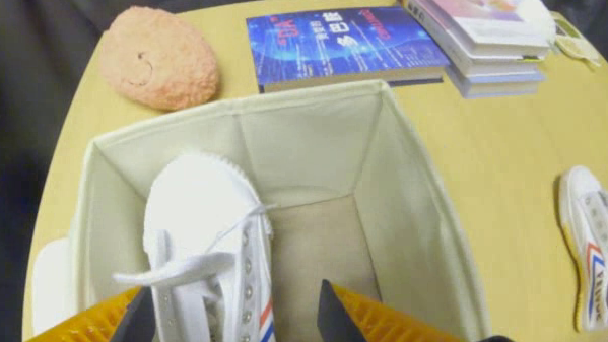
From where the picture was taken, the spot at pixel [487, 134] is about 387mm away.
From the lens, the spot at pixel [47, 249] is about 276mm away.
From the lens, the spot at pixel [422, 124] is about 389mm away.
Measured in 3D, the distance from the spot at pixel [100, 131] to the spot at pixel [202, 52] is 180mm.
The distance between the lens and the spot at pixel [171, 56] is 334mm.
